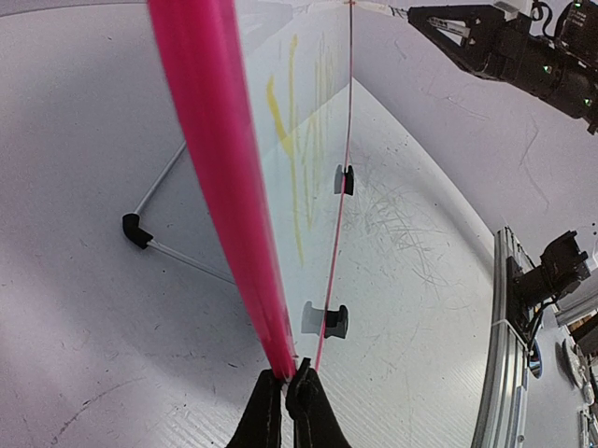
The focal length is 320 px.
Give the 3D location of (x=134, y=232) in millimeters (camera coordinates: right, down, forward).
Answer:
(-102, 9, 190)

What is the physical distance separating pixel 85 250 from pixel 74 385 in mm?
82

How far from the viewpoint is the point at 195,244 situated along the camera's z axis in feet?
0.71

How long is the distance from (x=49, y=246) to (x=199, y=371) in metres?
0.12

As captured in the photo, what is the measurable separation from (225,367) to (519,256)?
0.69 meters

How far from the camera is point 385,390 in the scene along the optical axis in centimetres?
23.0

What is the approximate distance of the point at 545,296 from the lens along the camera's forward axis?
1.334ft

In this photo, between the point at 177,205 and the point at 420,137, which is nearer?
the point at 177,205

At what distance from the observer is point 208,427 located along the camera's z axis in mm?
151

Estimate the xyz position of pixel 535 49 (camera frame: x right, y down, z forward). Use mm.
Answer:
(221, -153, 199)

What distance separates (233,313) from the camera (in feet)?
0.67

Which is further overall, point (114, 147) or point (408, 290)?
point (408, 290)

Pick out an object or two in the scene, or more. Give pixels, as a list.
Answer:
- black wire stand (141, 231)

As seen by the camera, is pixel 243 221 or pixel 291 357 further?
pixel 291 357

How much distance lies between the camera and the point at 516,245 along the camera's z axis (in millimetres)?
606

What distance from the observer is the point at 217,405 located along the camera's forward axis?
0.16 m

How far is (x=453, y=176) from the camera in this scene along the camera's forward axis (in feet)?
2.08

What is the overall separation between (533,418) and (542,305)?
0.696 feet
